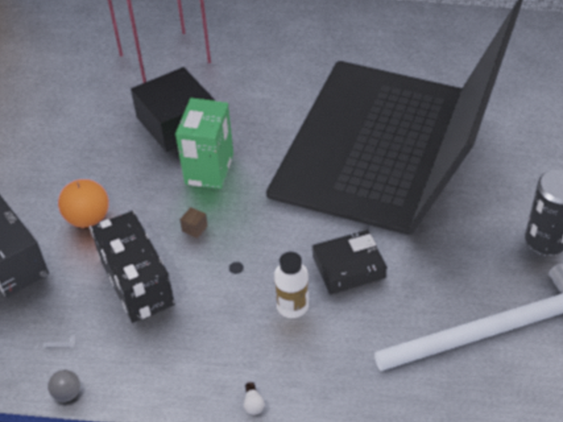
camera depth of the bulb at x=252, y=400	113 centimetres
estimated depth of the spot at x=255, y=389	115 centimetres
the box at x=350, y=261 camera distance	126 centimetres
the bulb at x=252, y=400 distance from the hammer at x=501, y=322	35 centimetres
